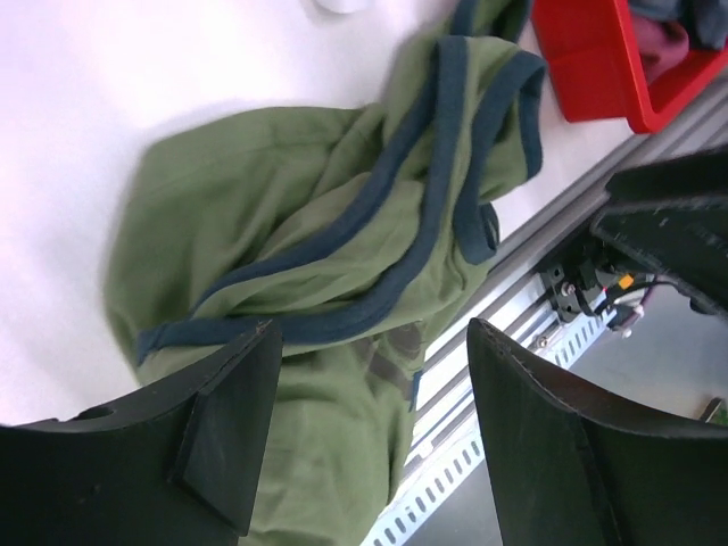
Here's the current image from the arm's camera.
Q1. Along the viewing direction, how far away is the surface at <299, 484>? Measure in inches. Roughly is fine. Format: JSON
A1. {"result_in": 8}

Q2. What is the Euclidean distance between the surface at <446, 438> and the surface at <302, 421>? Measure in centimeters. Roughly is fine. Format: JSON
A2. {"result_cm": 19}

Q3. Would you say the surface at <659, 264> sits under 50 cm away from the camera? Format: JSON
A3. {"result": true}

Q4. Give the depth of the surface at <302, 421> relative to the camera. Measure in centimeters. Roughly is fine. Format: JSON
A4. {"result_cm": 20}

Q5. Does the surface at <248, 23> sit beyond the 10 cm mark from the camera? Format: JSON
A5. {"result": true}

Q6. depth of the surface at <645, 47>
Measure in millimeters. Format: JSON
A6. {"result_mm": 343}

